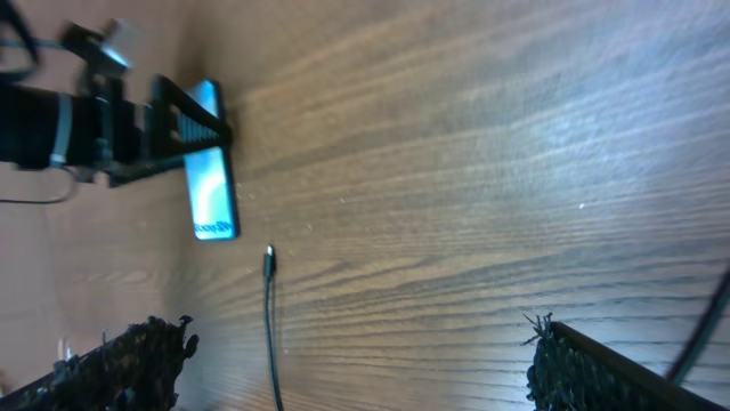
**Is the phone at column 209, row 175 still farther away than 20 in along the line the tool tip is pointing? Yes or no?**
No.

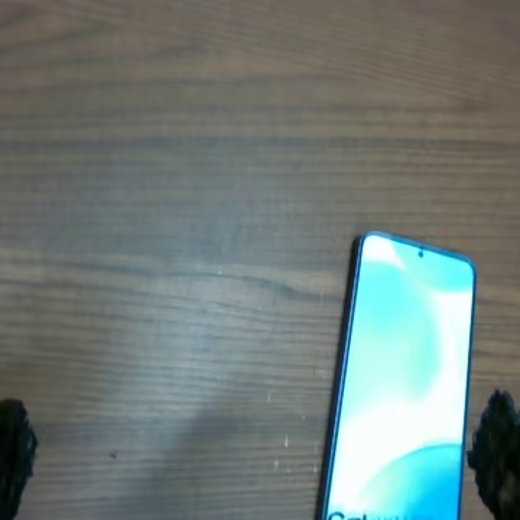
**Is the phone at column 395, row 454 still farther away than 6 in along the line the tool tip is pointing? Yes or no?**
No.

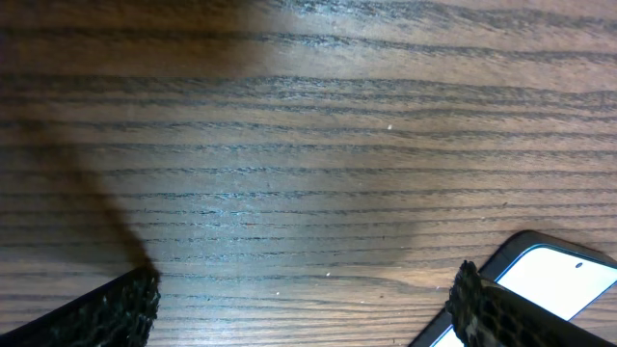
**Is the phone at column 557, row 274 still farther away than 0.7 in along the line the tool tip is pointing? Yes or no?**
Yes.

